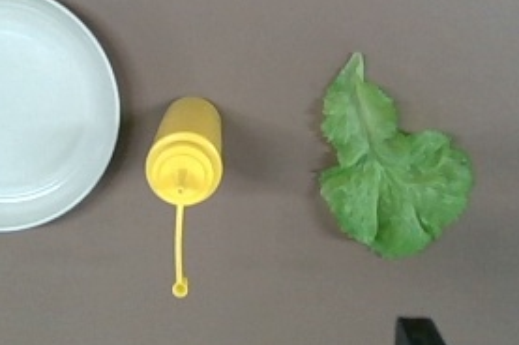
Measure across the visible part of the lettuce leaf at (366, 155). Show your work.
Real span ≈ 14.1 cm
Endpoints: (320, 113), (444, 227)
Apparent span = √((444 − 320)² + (227 − 113)²) = 168 px
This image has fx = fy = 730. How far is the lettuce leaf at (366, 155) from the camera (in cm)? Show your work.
Depth = focal length × real span / apparent span = 730 × 14.1 / 168 = 61.3 cm
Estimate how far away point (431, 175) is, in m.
0.587
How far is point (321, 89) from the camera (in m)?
0.588
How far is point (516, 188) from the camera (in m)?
0.602
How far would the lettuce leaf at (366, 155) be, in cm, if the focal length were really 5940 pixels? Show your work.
Depth = focal length × real span / apparent span = 5940 × 14.1 / 168 = 498.5 cm
